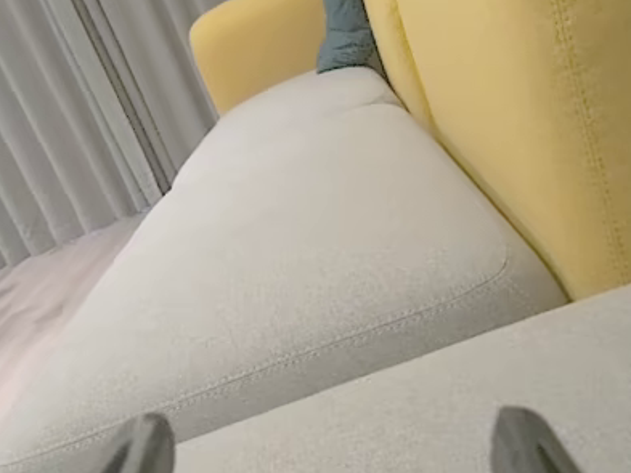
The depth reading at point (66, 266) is 3357 millimeters.
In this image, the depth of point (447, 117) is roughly 1240 millimeters.
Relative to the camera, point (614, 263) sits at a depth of 598 millimeters.
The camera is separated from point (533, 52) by 582 millimeters.
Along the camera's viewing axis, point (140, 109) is 3837 millimeters out.
